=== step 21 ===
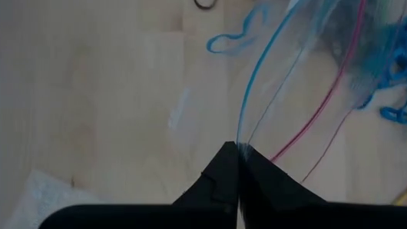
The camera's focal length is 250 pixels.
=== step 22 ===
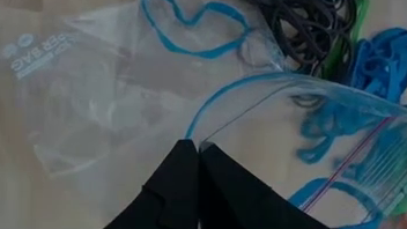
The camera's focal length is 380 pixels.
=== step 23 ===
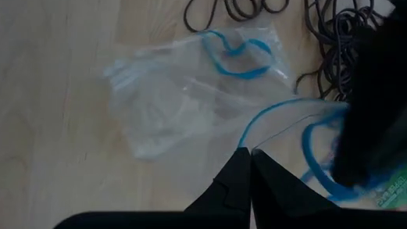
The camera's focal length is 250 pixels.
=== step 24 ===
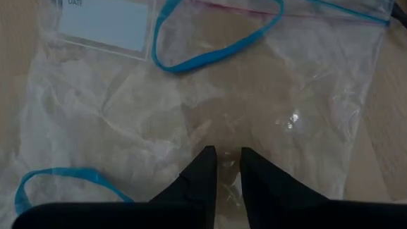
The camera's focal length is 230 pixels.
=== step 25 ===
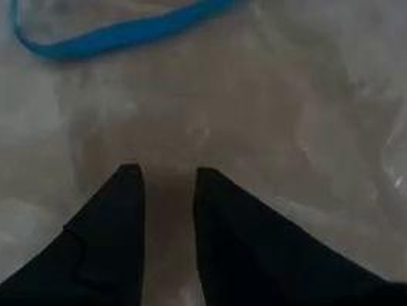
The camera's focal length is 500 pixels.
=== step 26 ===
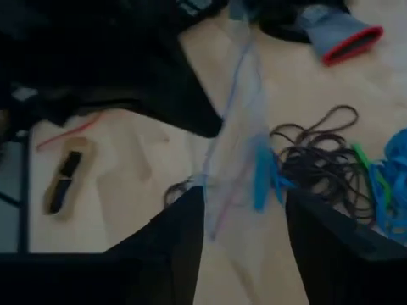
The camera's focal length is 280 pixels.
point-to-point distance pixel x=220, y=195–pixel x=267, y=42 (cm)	27.6
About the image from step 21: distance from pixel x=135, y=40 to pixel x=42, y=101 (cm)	10.4
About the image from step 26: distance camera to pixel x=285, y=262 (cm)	26.0
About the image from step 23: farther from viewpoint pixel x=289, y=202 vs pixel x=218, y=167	pixel x=218, y=167
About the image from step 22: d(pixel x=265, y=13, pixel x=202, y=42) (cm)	5.0
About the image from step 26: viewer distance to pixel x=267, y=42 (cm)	44.8
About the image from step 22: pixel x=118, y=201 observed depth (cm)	22.1
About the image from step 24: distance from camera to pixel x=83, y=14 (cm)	12.4
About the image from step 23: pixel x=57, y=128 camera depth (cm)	19.0
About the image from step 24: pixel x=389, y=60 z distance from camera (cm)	11.4
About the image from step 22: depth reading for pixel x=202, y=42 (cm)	23.6
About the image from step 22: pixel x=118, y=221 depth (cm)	6.3
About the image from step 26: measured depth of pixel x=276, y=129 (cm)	34.7
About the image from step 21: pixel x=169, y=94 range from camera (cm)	24.8
